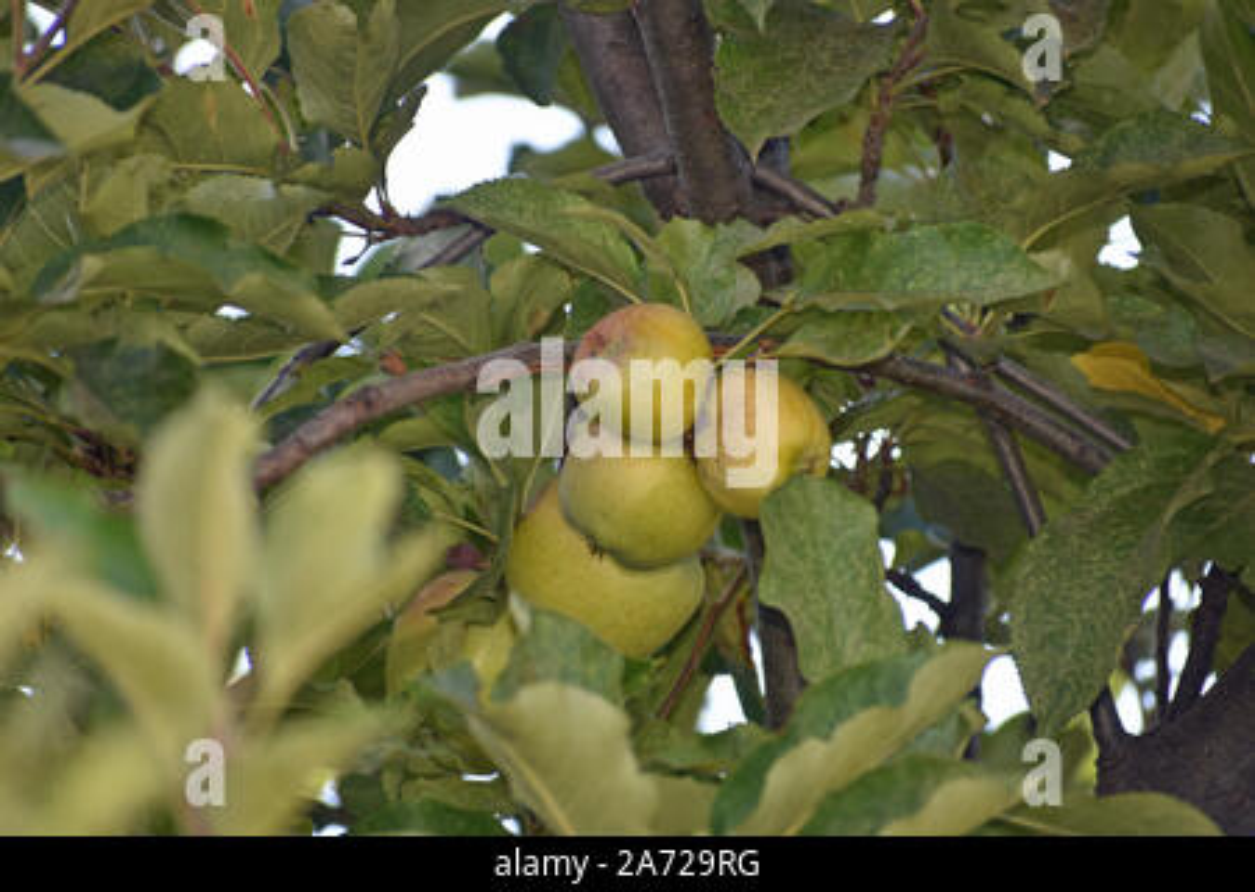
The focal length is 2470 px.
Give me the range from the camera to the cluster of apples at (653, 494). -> 30.9 inches
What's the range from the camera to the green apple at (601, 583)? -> 32.8 inches
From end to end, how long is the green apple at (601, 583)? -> 2.5 inches
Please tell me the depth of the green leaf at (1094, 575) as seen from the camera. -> 31.9 inches
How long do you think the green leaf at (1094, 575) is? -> 4.1 inches
